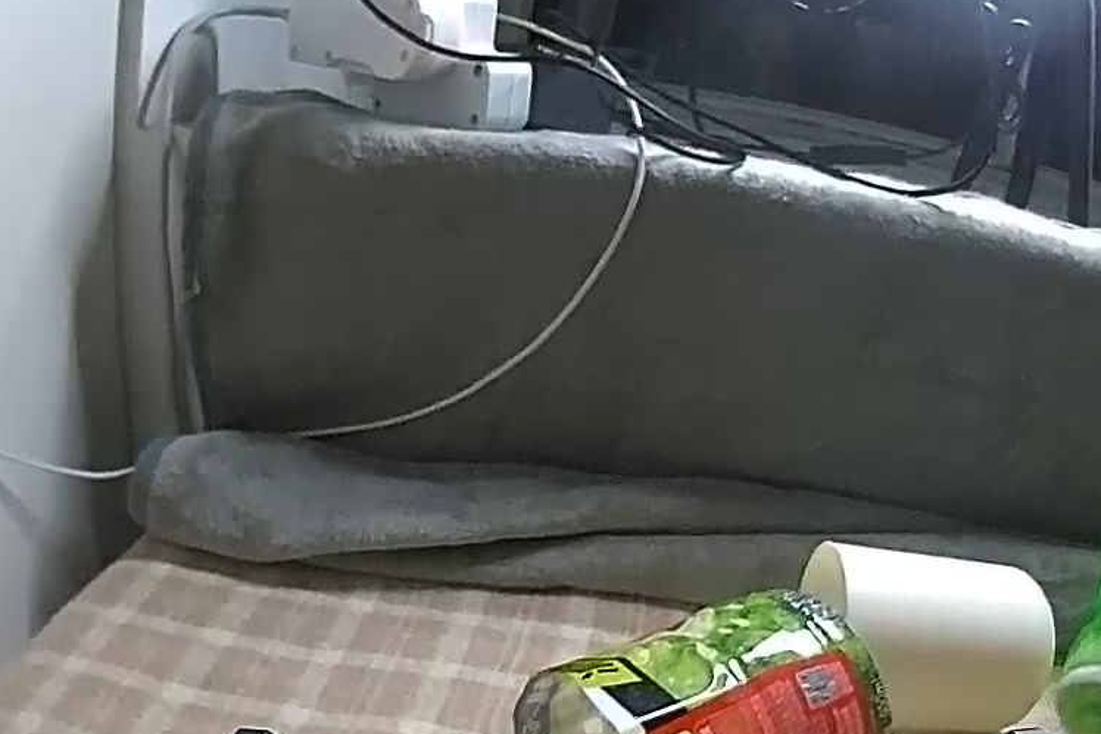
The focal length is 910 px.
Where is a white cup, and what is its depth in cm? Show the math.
Location: (963, 640)
Edges: (913, 730), (936, 557)
Span in pixels = √((936 − 913)² + (730 − 557)²) = 175 px
True span ≈ 6.9 cm
Distance from the camera = focal length × true span / span in pixels = 910 × 6.9 / 175 = 35.9 cm
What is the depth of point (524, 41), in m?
0.424
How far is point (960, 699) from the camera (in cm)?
33.1
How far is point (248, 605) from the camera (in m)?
0.370
